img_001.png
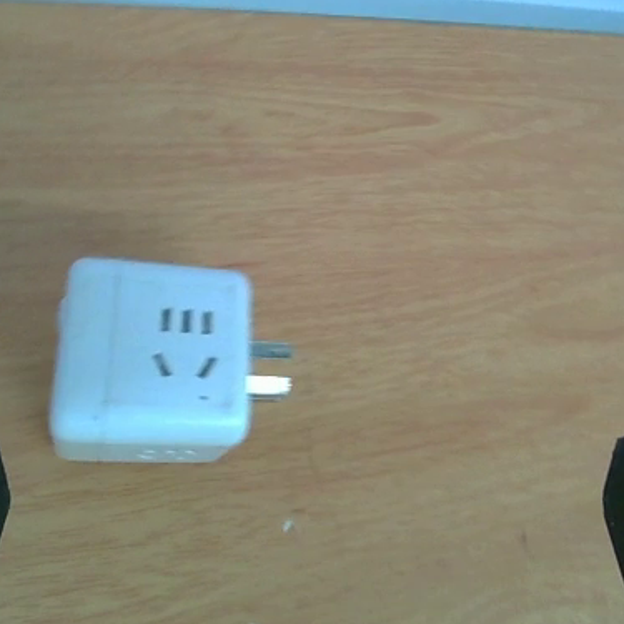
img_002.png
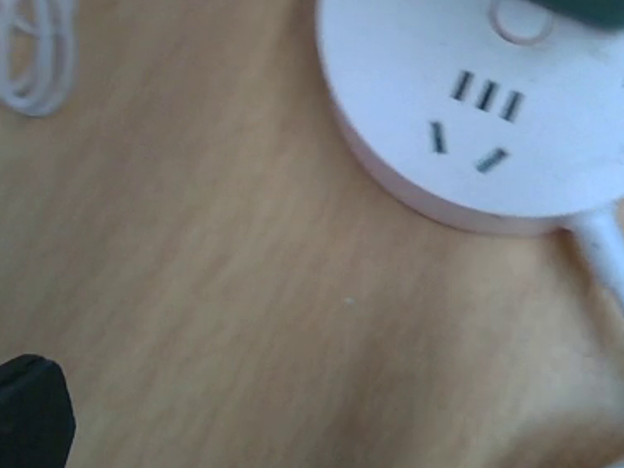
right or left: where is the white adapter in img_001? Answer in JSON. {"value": "left"}
